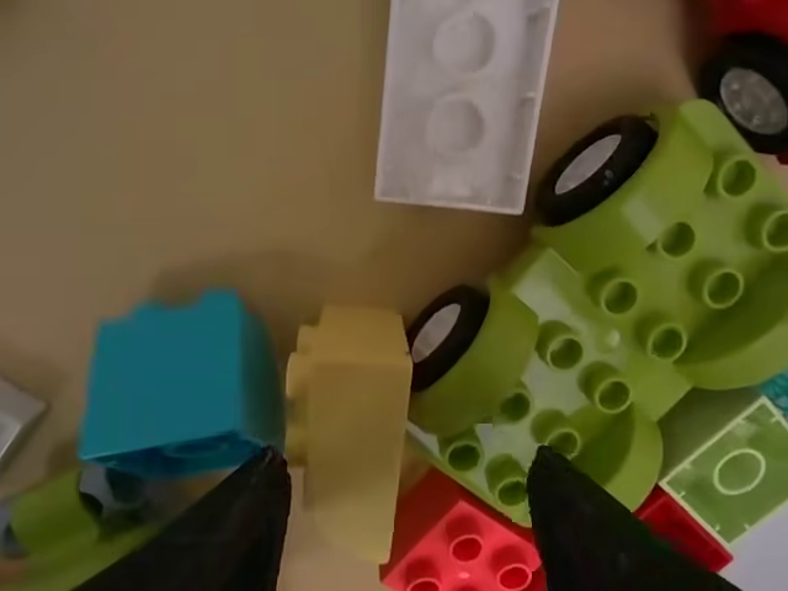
The white block near (462, 111) is offset from the pale yellow block near (351, 425), in the camera's directions, by 22 millimetres right, 64 millimetres up and 7 millimetres forward.
To get the red block near (462, 536) to the position of the pale yellow block near (351, 425), move it in camera terms 25 millimetres left, 35 millimetres up and 26 millimetres back.
Compared with the red block near (462, 536), the blue block near (179, 383) sits to the left in the photo.
